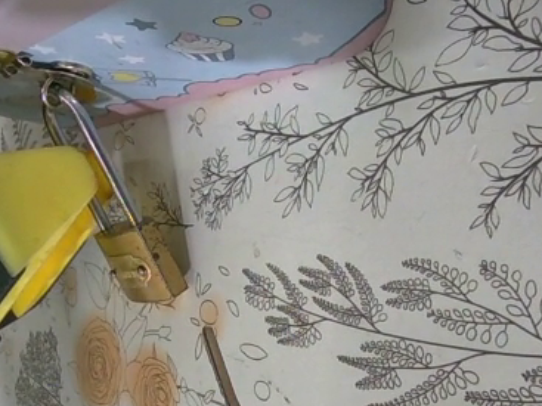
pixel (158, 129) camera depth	8 inches
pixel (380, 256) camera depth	5 inches
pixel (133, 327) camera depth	8 inches
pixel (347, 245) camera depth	6 inches
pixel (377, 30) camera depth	6 inches
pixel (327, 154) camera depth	6 inches
